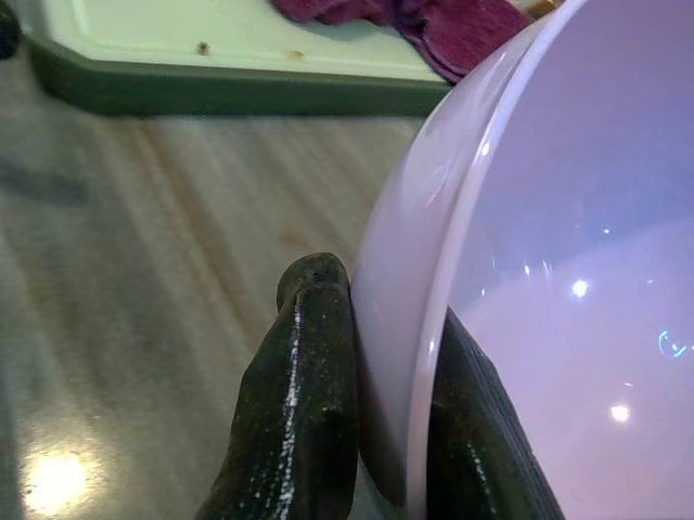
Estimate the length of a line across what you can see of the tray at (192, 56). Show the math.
Real size ≈ 21.9 cm
Edges: (29, 56), (421, 58)
Apparent size = √((421 - 29)² + (58 - 56)²) = 392 px
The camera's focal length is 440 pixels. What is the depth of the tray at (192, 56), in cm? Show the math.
Distance from the camera = focal length · real size / apparent size = 440 · 21.9 / 392 = 24.6 cm
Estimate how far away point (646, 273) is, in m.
0.15
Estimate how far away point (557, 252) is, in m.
0.14
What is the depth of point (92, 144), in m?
0.20
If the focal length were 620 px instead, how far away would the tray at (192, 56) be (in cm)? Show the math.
Distance from the camera = focal length · real size / apparent size = 620 · 21.9 / 392 = 34.6 cm
